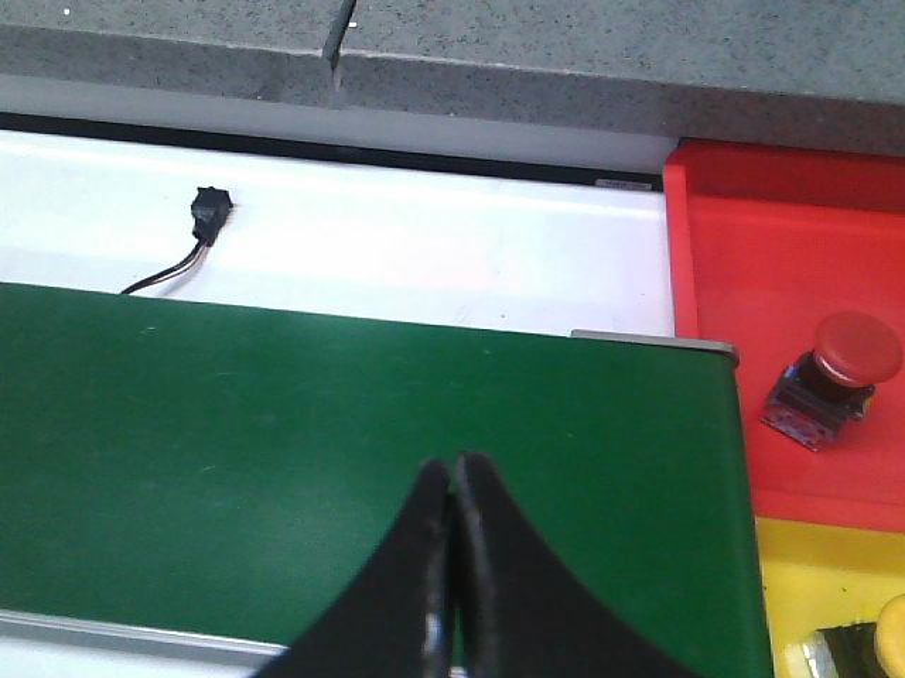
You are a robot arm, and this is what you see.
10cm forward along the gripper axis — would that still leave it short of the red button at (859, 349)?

yes

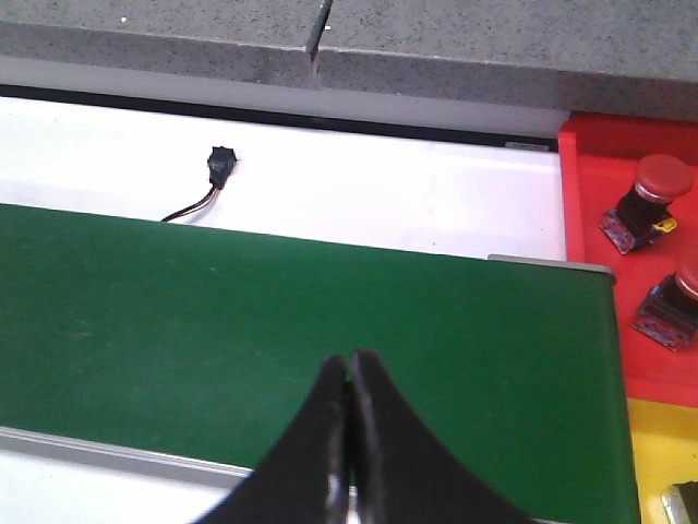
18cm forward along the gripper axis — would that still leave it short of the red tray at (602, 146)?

yes

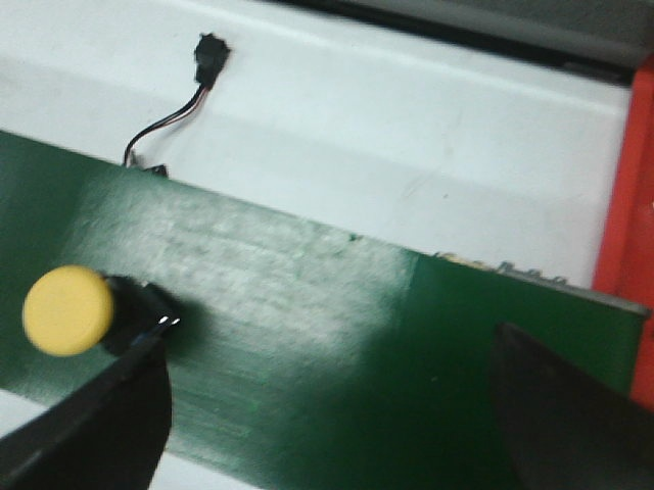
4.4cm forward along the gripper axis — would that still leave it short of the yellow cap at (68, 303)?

yes

